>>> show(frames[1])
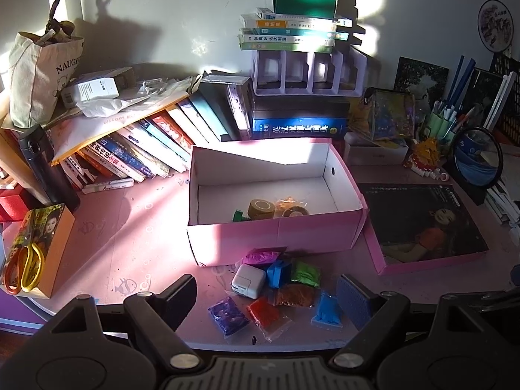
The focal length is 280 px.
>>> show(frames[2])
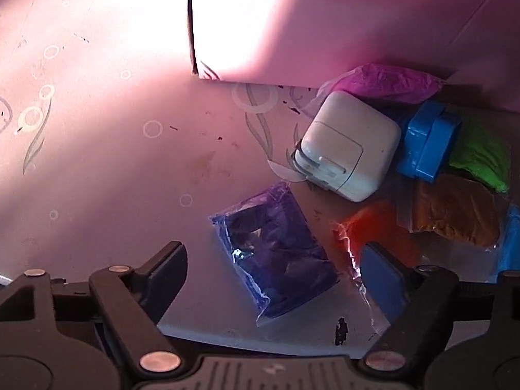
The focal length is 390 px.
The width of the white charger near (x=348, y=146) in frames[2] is 0.045 m.
